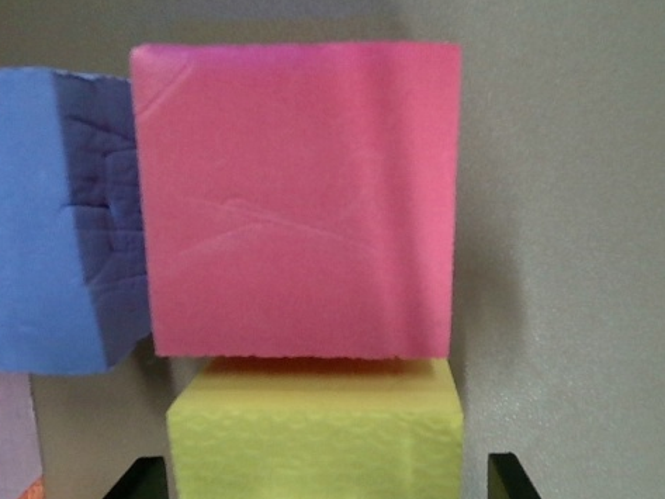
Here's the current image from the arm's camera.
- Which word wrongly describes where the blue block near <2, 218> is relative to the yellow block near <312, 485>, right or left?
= right
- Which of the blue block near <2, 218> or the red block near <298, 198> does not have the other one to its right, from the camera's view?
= the red block
